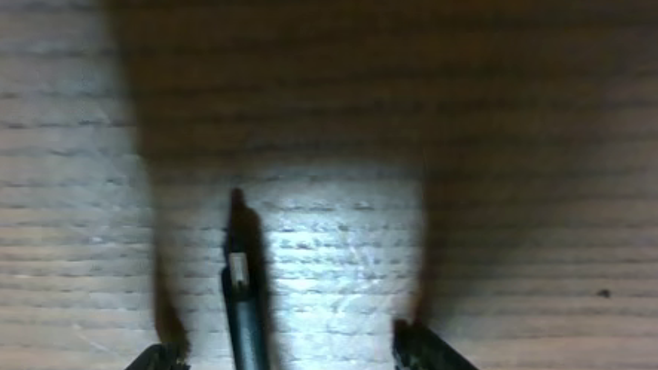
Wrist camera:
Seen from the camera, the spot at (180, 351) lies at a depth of 9.4 cm.
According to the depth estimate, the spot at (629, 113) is 7.1 cm from the camera.
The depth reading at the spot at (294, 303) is 8.8 cm.
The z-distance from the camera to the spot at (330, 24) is 6.2 cm.
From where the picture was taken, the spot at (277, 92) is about 6.6 cm away.
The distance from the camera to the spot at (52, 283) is 8.2 cm.
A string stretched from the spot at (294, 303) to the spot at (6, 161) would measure 5.4 cm.
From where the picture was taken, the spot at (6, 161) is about 6.9 cm away.
